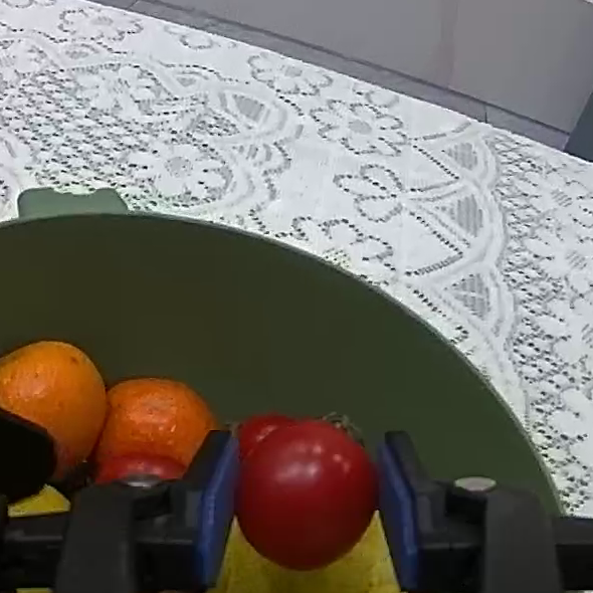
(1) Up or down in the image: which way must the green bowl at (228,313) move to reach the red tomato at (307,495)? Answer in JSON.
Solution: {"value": "down"}
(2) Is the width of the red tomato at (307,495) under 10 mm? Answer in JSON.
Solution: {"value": false}
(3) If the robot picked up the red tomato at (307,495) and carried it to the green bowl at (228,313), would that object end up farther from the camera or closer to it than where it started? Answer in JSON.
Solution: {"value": "farther"}
